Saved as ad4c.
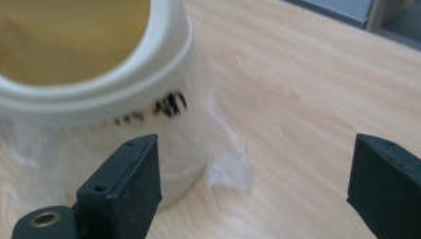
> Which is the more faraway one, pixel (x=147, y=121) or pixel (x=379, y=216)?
pixel (x=147, y=121)
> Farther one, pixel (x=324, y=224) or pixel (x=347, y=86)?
pixel (x=347, y=86)
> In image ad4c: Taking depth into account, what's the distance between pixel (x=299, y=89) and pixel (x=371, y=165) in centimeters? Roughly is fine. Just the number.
28
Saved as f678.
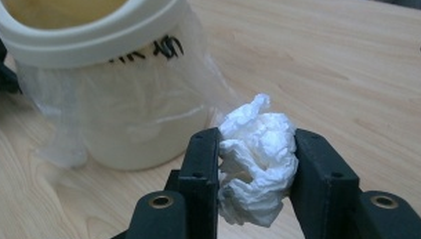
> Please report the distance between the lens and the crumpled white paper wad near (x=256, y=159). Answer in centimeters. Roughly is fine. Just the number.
10
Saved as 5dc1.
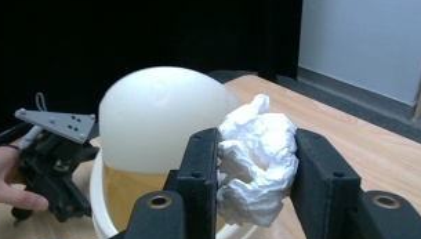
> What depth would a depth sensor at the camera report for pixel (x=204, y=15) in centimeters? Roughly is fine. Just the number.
138
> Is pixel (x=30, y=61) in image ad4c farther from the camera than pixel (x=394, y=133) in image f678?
No
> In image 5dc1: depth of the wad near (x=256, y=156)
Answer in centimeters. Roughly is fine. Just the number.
10
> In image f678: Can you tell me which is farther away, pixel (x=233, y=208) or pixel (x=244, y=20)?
pixel (x=244, y=20)
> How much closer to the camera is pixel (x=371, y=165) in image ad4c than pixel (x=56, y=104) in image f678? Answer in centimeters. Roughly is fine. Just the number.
13
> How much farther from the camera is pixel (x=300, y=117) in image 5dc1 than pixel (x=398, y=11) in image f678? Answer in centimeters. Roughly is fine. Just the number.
13
